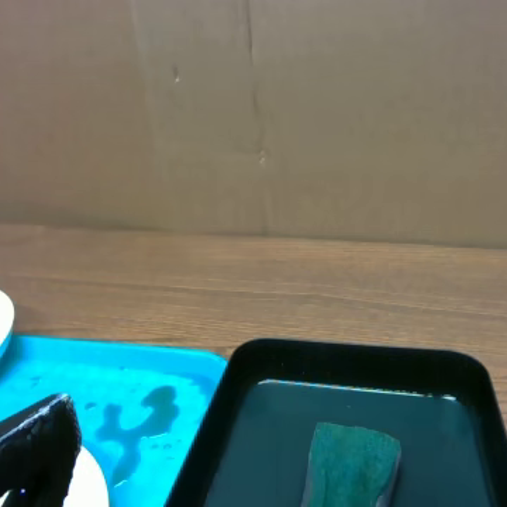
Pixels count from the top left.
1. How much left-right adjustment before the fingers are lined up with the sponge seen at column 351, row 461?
Right 1.3 inches
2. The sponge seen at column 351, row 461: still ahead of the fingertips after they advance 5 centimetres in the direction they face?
Yes
